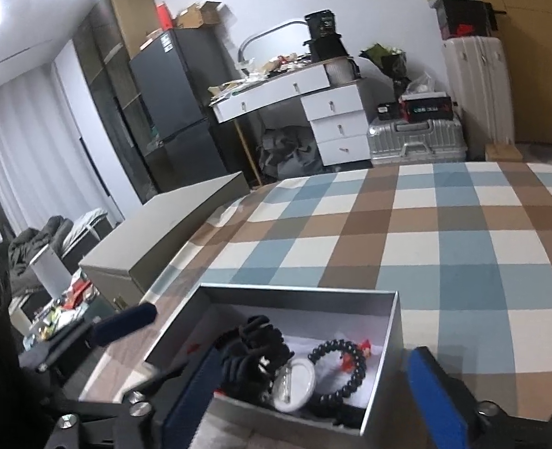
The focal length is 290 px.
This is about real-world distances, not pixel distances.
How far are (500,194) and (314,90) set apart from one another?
141.2 cm

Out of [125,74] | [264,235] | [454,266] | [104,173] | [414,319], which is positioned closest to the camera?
[414,319]

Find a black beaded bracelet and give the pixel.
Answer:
[339,370]

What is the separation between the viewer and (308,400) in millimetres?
164

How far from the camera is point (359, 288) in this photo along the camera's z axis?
27.4 centimetres

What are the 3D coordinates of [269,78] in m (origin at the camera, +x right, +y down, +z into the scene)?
(-0.069, -0.901, 1.602)

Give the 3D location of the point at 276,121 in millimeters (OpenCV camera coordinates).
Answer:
(-19, -835, 2223)

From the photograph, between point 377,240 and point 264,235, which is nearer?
point 377,240

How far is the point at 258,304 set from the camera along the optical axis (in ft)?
0.794

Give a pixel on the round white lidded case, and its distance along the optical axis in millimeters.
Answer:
(295, 387), 174 millimeters

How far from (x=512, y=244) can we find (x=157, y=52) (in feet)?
7.416

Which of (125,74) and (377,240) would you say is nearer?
(377,240)

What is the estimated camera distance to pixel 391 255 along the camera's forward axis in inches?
11.86

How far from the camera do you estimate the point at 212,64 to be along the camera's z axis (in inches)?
77.61

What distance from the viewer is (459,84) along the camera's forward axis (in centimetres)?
113.5

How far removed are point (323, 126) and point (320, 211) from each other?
1336mm

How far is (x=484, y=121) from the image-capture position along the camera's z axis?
113.1 centimetres

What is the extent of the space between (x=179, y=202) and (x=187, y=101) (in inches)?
59.31

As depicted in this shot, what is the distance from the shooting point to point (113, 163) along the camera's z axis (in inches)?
103.32
